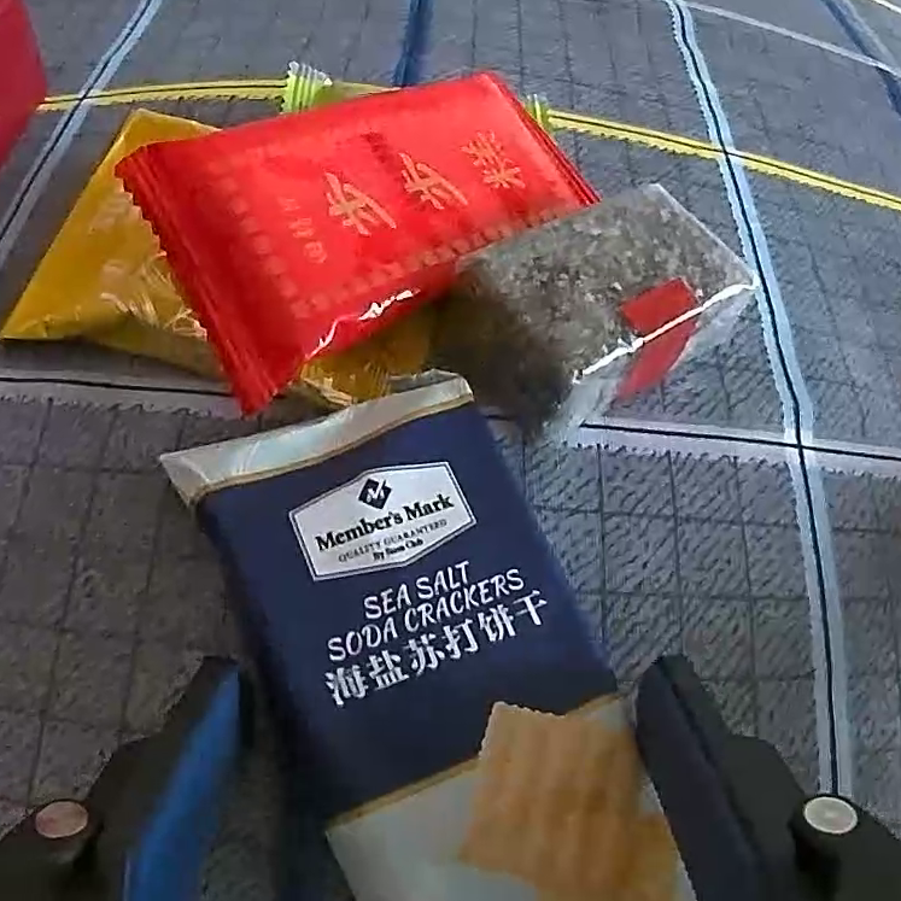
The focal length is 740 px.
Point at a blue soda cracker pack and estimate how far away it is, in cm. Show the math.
Pixel: (439, 679)
Endpoints: (302, 776), (600, 649)
Size in the image = √((600 − 302)² + (776 − 649)²) = 324 px
Real size ≈ 5.2 cm
Distance from the camera = focal length × real size / size in the image = 740 × 5.2 / 324 = 11.9 cm
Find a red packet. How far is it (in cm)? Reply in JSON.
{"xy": [312, 227], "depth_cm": 13.9}
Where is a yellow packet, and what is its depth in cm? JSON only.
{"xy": [104, 287], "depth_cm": 14.6}
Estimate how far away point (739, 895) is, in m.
0.069
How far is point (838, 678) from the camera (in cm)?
13.7
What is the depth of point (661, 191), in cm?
15.8
